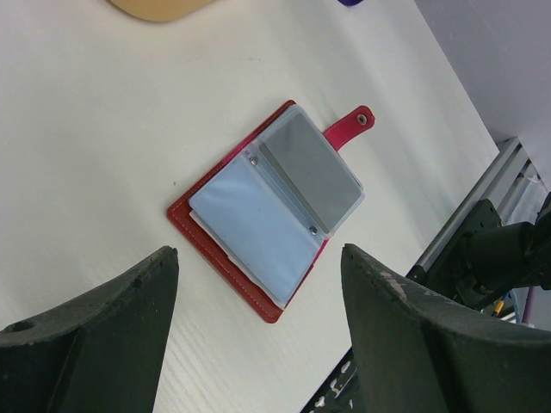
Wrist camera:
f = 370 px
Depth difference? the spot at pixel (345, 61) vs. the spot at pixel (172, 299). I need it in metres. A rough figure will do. 0.25 m
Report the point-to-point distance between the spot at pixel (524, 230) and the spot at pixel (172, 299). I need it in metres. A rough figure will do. 0.35 m
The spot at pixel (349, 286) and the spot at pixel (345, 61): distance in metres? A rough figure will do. 0.32 m
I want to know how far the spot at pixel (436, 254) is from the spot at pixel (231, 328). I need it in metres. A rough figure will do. 0.24 m
